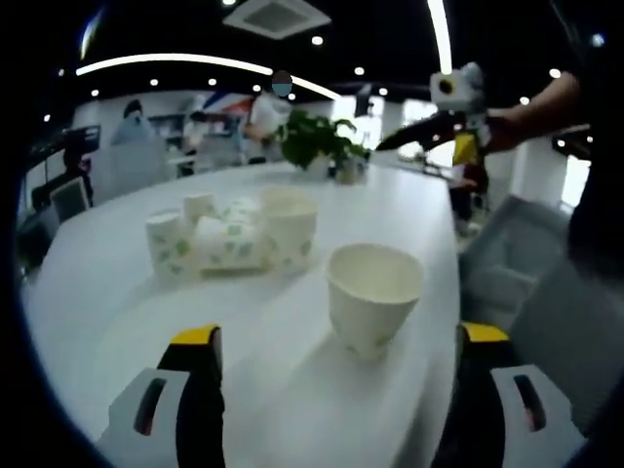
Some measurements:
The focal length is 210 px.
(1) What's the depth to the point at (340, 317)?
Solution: about 13.4 cm
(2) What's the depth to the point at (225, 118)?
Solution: about 405.4 cm
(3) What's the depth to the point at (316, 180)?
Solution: about 84.2 cm
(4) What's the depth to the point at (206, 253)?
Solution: about 20.7 cm
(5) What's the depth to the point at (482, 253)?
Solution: about 29.7 cm
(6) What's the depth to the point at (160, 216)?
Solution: about 18.2 cm
